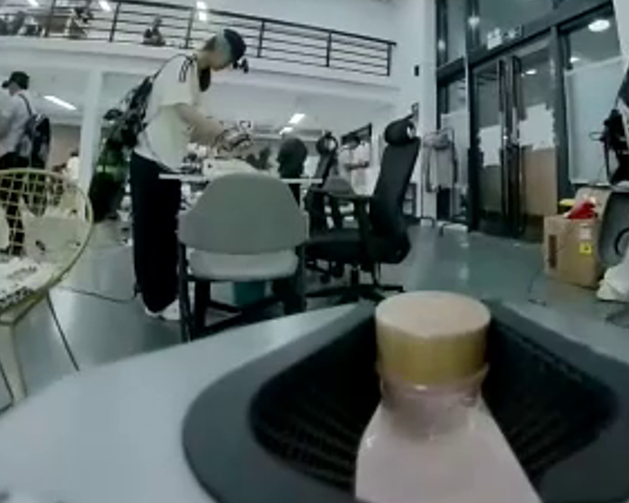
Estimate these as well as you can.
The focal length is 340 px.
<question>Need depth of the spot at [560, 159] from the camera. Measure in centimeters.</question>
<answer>292.9cm</answer>
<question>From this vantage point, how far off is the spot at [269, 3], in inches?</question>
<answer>208.6in</answer>
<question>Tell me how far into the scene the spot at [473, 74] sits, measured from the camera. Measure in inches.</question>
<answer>163.6in</answer>
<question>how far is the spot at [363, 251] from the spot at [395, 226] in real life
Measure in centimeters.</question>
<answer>21.3cm</answer>
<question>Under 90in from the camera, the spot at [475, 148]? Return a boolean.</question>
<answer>False</answer>
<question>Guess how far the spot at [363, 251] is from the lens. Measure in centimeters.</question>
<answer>179.4cm</answer>
